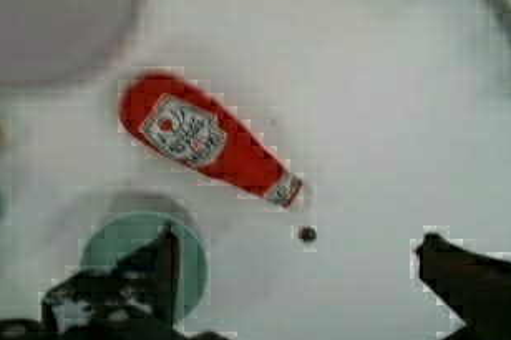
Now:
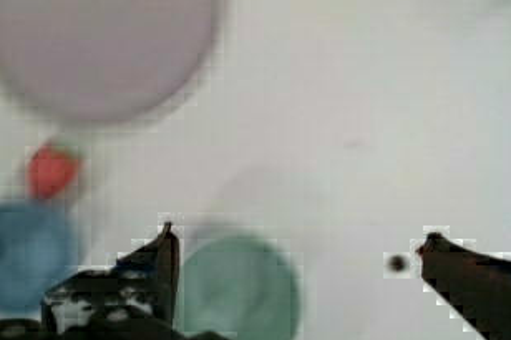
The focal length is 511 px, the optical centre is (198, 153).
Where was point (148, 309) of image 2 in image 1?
on the gripper
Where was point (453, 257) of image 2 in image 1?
on the gripper
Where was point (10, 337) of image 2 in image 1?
on the gripper
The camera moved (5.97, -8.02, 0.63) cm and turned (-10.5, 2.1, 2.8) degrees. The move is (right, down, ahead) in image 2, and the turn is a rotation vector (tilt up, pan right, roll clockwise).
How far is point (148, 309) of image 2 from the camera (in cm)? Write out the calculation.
Same point in image 1: it moves with the camera, so can't triangulate
Depth ≈ 11.0 cm
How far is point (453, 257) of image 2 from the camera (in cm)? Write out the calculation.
Same point in image 1: it moves with the camera, so can't triangulate
Depth ≈ 15.0 cm
